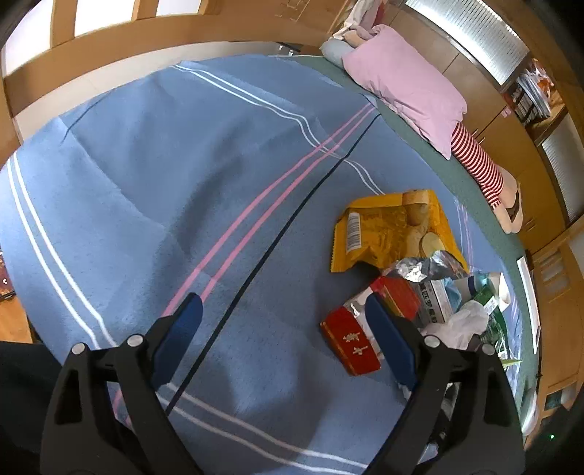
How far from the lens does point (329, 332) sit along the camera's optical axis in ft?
0.504

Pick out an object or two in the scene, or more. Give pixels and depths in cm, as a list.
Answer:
- glossy red box (352,342): 14.7 cm

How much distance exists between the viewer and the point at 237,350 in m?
0.132

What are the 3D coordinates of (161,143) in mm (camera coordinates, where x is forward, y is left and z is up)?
(186, 120, 91)

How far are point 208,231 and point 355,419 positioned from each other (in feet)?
0.642

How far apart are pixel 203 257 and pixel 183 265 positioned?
0.016 meters

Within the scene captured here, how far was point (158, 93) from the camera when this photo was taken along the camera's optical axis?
22.2 centimetres

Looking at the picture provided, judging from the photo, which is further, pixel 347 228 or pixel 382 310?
pixel 347 228

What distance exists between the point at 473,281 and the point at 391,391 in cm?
19.8

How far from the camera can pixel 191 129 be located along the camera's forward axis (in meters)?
0.208

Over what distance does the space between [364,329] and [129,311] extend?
0.161m

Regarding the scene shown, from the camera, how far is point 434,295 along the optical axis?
185 mm

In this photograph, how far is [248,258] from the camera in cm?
16.7

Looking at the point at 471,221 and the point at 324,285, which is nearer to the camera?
the point at 324,285

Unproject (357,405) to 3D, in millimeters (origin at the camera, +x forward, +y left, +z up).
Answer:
(137, -61, -140)

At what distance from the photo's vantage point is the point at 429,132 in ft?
1.805

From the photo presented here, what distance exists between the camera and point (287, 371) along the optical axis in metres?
0.136

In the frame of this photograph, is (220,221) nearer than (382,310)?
No
